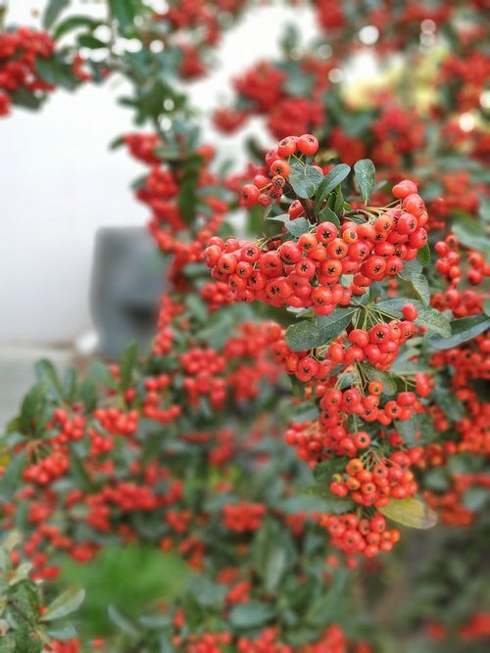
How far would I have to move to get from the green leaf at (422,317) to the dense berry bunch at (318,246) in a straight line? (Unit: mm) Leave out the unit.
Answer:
57
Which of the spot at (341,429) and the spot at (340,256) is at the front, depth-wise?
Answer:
spot at (340,256)
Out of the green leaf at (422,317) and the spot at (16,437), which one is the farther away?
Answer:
spot at (16,437)
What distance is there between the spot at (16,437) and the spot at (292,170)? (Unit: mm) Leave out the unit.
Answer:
202
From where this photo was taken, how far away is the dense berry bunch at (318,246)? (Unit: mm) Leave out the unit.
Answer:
322
